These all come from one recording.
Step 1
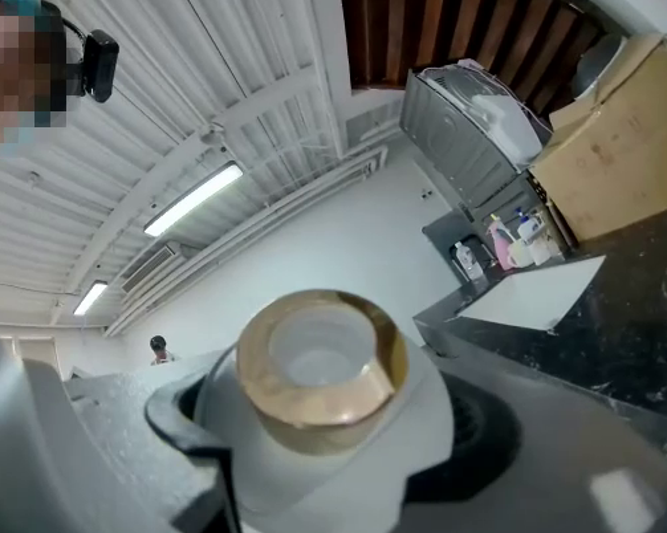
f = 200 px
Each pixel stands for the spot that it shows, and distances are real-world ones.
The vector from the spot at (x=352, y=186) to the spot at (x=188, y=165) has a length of 2.20 meters.
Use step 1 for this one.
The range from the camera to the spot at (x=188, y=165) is 1.60 meters.
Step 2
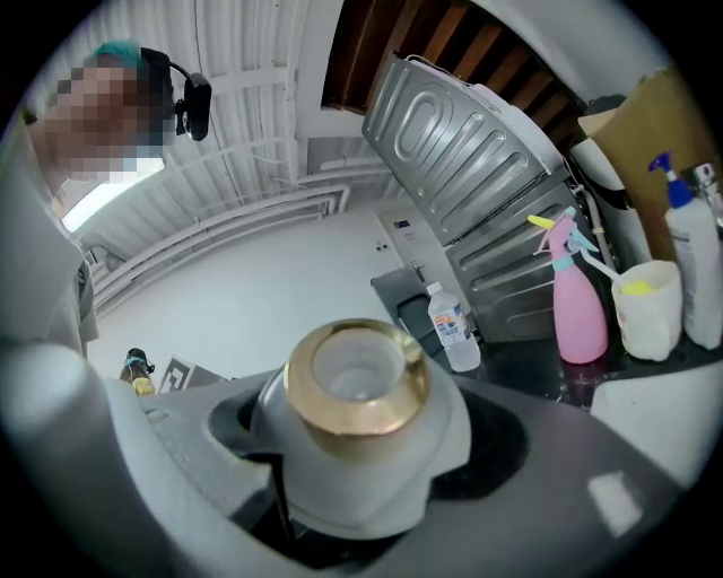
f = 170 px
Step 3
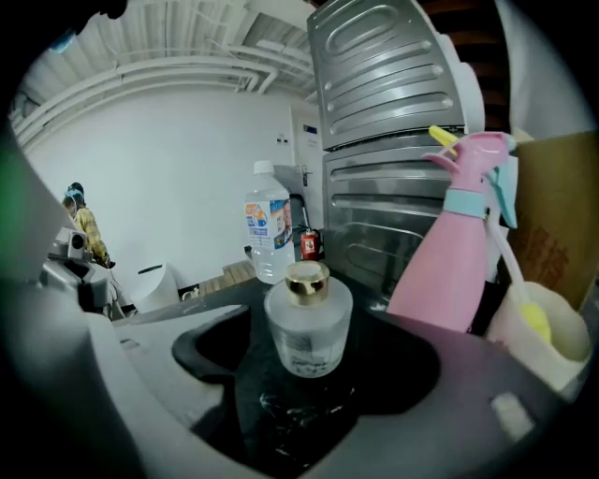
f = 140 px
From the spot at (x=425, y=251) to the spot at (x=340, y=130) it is 0.52 meters.
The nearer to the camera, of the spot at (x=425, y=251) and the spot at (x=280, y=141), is the spot at (x=425, y=251).
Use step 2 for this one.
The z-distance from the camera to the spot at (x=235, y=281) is 1.74 meters.
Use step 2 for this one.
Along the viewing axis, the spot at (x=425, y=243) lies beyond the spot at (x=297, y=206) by 0.77 meters.
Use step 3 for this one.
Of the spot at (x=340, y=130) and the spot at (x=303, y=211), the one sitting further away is the spot at (x=303, y=211).
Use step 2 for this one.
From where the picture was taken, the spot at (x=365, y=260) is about 2.27 meters away.
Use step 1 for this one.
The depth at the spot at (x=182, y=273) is 2.69 meters.
